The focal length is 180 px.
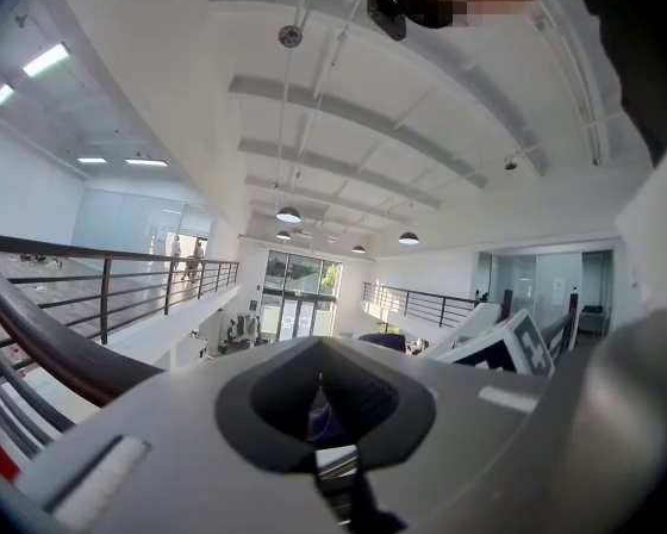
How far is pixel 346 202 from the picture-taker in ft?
13.252

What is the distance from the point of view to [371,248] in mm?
5806

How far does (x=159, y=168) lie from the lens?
2.446 meters

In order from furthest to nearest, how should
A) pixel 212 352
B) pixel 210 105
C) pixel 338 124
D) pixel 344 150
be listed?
pixel 212 352 → pixel 344 150 → pixel 338 124 → pixel 210 105

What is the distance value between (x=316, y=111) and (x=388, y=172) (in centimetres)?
179.5

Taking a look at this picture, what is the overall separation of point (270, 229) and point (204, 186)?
3.369 metres

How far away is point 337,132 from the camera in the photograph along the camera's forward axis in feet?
7.128

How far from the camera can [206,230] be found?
10.571 feet

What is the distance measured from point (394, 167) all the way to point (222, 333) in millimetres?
6209

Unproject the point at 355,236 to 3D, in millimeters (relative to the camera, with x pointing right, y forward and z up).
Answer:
(729, 5844, 993)

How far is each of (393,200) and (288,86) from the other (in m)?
3.080

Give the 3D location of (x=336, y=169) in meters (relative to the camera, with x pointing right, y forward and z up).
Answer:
(0.071, 2.880, 1.690)

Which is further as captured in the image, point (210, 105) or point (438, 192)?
point (438, 192)

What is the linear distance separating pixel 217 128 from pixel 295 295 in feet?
15.161

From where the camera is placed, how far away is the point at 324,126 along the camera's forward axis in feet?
6.806

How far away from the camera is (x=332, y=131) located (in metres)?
2.155

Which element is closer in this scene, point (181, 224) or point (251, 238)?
point (181, 224)

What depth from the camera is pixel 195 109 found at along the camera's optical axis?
41.23 inches

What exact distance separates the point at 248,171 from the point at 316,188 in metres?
1.519

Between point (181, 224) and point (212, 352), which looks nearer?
point (181, 224)

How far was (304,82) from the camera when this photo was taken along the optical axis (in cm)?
137.2

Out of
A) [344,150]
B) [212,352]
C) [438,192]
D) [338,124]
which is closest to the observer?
[338,124]

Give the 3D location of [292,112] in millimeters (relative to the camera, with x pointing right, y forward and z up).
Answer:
(-503, 1820, 1994)
